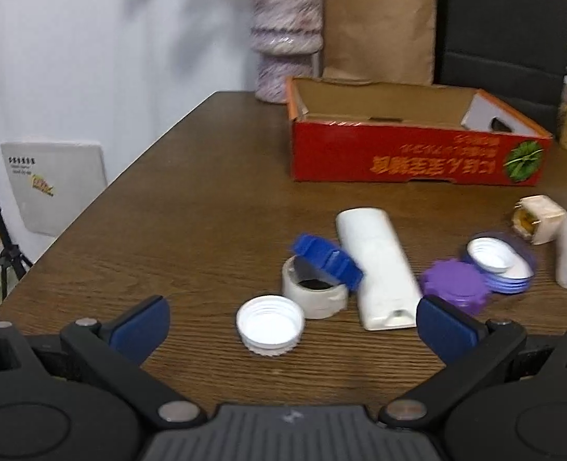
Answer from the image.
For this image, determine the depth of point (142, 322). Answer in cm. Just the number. 11.7
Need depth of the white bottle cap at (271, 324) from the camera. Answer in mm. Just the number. 234
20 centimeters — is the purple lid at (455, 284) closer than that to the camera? nope
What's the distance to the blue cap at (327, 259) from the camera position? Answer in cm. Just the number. 24.7
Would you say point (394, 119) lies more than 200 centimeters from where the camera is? nope
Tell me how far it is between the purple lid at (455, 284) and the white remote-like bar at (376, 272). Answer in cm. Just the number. 5.9
